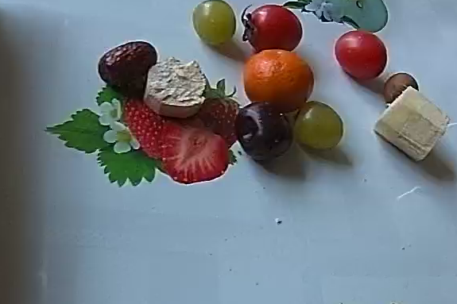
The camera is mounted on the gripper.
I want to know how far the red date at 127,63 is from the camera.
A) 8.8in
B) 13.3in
A) 8.8in
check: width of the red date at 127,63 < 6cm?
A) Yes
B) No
A) Yes
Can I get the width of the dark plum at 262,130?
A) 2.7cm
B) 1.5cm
A) 2.7cm
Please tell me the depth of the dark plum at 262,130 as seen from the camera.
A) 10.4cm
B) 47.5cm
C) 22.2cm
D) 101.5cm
C) 22.2cm
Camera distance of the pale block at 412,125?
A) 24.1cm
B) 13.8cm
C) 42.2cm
A) 24.1cm
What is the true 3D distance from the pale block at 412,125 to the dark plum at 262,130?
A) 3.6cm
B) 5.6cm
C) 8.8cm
C) 8.8cm
